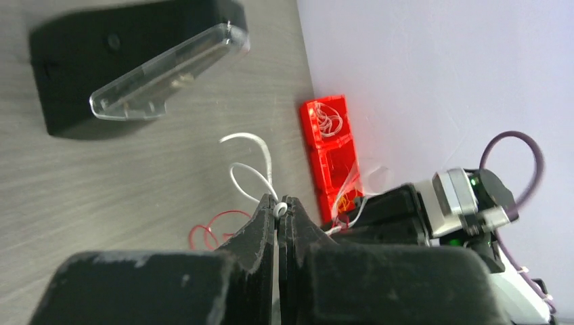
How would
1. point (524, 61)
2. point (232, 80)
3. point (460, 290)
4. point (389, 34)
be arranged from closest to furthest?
point (460, 290) → point (232, 80) → point (524, 61) → point (389, 34)

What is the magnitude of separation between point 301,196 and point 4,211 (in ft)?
1.779

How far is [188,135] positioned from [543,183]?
80.8 cm

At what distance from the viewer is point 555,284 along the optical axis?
2.375 feet

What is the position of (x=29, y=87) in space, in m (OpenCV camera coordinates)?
(-0.233, -0.069, 0.262)

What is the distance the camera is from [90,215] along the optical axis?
29.3cm

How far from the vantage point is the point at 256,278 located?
0.046m

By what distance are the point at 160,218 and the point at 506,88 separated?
0.795 metres

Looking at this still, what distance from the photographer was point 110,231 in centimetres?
30.8

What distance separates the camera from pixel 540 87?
661 millimetres

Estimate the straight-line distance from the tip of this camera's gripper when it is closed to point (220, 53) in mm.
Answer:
133

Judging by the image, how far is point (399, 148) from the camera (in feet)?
2.717

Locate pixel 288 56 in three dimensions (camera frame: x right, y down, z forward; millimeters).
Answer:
(4, -272, 743)

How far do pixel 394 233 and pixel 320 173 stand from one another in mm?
452

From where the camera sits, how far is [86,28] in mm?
239

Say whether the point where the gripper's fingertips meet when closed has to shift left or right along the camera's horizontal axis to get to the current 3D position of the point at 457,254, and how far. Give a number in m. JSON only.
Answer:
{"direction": "right", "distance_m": 0.023}

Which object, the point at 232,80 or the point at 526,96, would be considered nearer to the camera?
the point at 232,80

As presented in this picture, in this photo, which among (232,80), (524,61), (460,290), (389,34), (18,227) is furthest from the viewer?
(389,34)

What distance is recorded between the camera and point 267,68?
640mm

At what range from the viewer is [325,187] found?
0.758 metres

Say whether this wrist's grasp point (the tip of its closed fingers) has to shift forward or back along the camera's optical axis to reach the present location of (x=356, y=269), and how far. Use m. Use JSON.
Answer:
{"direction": "back", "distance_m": 0.117}

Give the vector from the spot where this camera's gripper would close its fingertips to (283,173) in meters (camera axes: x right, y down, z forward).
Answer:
(-0.005, 0.004, 0.494)

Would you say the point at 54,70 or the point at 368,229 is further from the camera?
the point at 368,229

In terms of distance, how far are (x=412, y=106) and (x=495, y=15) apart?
26.7cm

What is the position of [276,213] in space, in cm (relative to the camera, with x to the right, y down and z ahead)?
(-0.4, 1.9, 11.2)

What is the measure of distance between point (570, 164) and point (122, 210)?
0.901 metres

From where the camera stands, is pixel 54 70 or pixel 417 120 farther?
pixel 417 120
